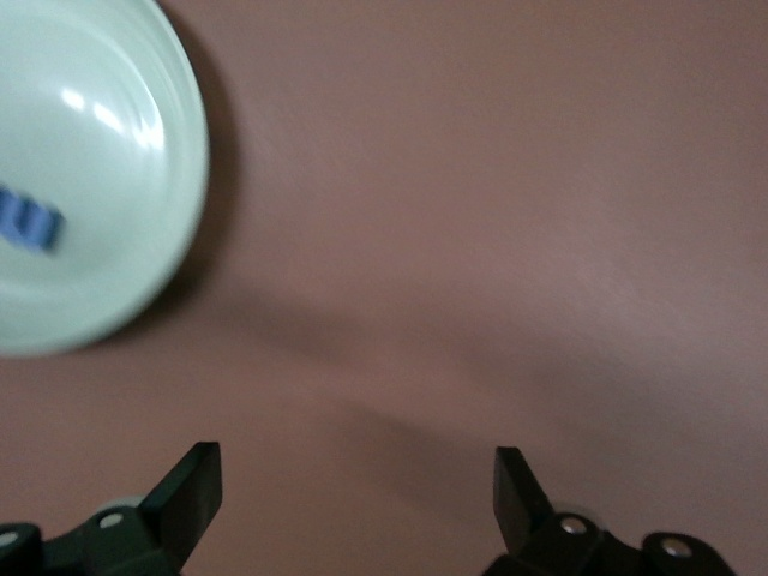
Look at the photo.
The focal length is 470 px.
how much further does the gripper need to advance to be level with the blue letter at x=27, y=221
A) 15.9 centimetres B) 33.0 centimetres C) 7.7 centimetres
C) 7.7 centimetres
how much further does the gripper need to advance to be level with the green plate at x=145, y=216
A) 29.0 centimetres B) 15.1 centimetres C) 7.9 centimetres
C) 7.9 centimetres
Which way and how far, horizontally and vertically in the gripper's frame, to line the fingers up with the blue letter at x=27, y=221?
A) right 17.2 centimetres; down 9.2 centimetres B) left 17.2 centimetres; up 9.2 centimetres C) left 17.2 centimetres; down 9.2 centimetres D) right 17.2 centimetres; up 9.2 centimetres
B) left 17.2 centimetres; up 9.2 centimetres
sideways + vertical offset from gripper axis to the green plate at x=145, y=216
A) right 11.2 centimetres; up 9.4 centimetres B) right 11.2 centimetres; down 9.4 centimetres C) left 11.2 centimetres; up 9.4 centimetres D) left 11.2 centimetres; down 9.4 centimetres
C) left 11.2 centimetres; up 9.4 centimetres
